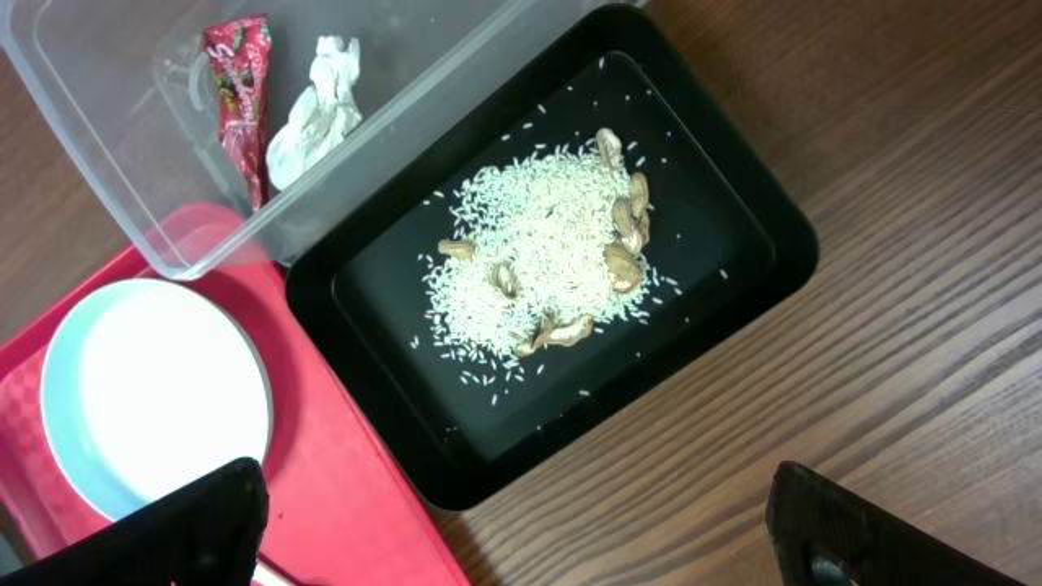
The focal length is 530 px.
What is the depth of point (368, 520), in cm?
36.9
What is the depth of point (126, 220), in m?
0.270
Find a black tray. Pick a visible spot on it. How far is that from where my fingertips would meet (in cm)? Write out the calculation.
Where the fingertips would meet: pixel (514, 486), depth: about 9.5 cm
Black tray: pixel (464, 445), depth: about 35.3 cm
Forward = object depth - fingertip depth = 35.3 - 9.5 = 25.8 cm
Right of the fingertips: about -3.4 cm
Down from the fingertips: about 6.7 cm
Total distance = sqrt(forward^2 + right^2 + down^2) = sqrt(25.8^2 + (-3.4)^2 + 6.7^2) = 26.9 cm
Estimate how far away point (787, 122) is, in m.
0.306
